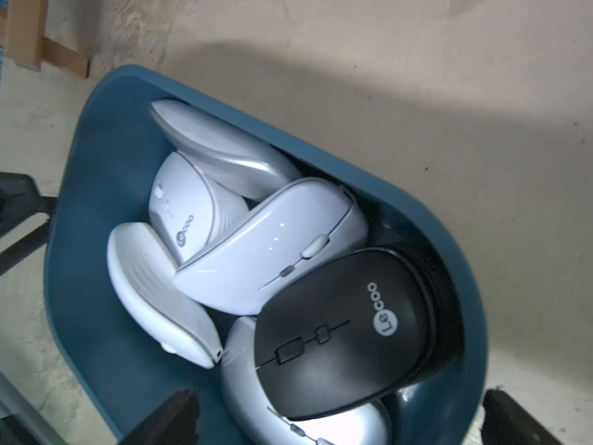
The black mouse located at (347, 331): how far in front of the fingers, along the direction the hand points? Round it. About 3 cm
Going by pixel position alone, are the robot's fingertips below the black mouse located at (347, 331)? Yes
